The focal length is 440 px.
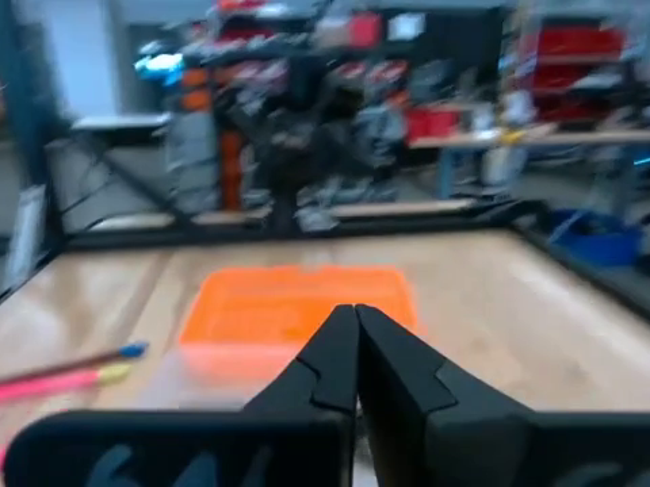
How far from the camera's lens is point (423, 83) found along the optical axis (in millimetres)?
3865

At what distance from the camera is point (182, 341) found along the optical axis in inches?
16.75

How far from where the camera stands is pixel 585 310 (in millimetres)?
480

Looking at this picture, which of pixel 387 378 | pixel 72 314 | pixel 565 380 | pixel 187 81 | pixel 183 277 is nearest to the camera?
pixel 387 378

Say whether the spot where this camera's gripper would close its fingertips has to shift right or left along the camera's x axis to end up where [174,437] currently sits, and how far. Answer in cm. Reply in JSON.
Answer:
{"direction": "left", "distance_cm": 1.9}

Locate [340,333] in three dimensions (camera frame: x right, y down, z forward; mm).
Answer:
(3, 18, 86)

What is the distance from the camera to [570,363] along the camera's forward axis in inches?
15.54

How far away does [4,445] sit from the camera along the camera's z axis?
31.1 centimetres

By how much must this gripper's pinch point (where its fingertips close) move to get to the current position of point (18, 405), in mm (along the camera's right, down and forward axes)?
(-260, 115, 242)

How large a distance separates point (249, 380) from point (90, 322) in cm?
22.3

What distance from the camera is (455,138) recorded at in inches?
89.35

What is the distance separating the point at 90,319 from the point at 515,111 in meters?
2.770

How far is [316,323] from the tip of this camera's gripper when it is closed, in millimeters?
348

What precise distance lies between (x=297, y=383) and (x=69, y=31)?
5218 millimetres

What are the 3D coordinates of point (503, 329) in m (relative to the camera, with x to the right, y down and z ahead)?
(0.179, 0.087, 0.449)

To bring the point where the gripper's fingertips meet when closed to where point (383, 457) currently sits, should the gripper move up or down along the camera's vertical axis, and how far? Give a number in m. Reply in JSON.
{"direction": "down", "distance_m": 0.020}

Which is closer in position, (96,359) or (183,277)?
(96,359)

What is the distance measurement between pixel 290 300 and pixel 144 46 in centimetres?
456.6

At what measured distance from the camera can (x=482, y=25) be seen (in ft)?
12.706

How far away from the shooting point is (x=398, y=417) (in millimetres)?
70

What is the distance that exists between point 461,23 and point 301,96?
12.840ft

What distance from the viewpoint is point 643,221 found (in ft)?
7.837

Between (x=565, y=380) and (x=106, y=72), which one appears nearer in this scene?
(x=565, y=380)

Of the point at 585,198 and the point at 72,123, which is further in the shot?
the point at 585,198

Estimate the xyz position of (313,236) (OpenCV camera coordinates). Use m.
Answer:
(-0.019, -0.012, 0.694)

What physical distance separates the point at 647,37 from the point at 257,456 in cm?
521.8

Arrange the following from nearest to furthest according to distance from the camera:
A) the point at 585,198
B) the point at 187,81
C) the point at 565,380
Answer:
1. the point at 565,380
2. the point at 187,81
3. the point at 585,198
